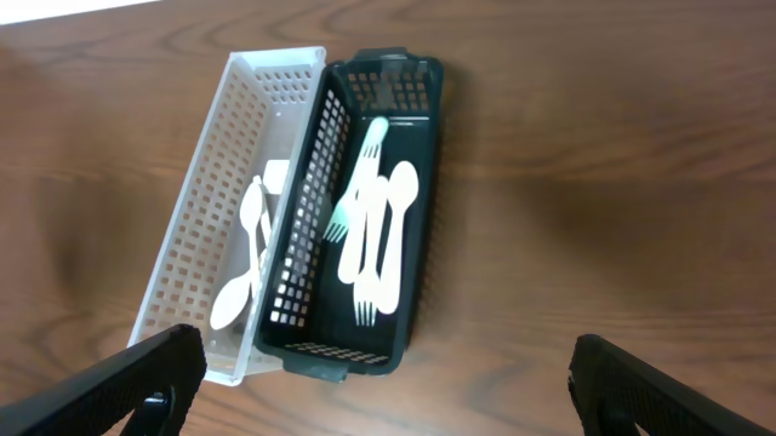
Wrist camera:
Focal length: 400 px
> Lateral offset, tool tip to the spoon at 403,183? Measure in centimetres. No need to be exact.
Right: 2 cm
> Along the gripper's pointing direction, would the fork at 367,164 lie beyond a 20 cm advance?
[1] No [2] Yes
2
> In this image, how far are the gripper's fingertips from the dark basket at 383,84?
[1] 118 cm [2] 66 cm [3] 212 cm [4] 37 cm
4
> Let me know the depth of the spoon at 403,183.
[1] 42 cm [2] 20 cm
1
> Would a move to the left bring the gripper in line with the fork at 367,164?
[1] No [2] Yes
2
